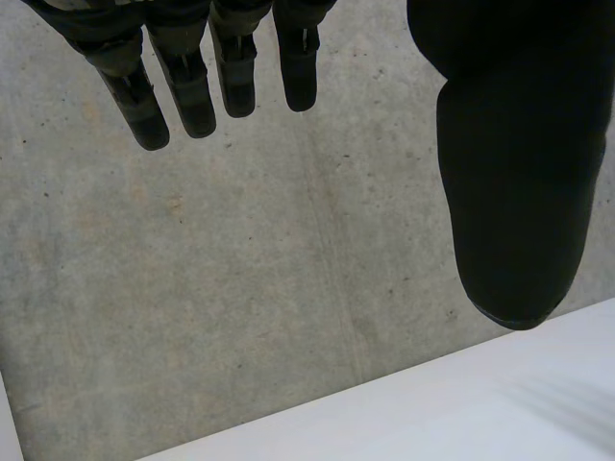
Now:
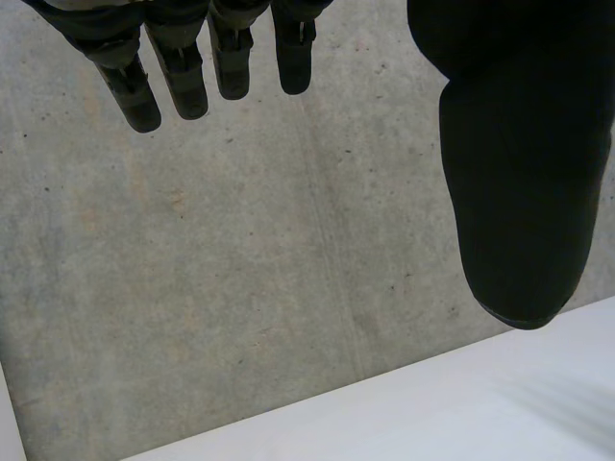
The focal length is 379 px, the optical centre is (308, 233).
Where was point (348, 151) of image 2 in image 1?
[346, 155]
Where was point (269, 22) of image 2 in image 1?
[270, 27]
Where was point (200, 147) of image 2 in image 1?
[199, 152]
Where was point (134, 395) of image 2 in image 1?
[133, 400]
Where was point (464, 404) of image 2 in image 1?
[463, 408]
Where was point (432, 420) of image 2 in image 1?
[432, 423]
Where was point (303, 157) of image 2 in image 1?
[301, 162]
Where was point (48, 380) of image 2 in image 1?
[47, 386]
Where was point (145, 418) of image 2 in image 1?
[144, 423]
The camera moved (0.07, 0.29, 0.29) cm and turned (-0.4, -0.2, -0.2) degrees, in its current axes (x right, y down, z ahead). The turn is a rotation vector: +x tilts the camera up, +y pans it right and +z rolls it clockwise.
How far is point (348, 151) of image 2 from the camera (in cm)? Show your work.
Match in image 1: (346, 155)
Lens distortion: small
With the camera's turn undone = (346, 155) rotated by (0.4, 0.2, 0.2) degrees = (348, 152)
Parallax in y = 152 - 151 = 1 px, too small to triangulate
Depth by eye: about 71.1 cm
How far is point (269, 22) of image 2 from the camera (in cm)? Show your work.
Match in image 1: (270, 27)
Lens distortion: small
With the camera's turn undone = (270, 27) rotated by (0.4, 0.2, 0.2) degrees = (272, 24)
Parallax in x = 272 - 269 = 3 px, too small to triangulate
Depth by eye: about 68.7 cm
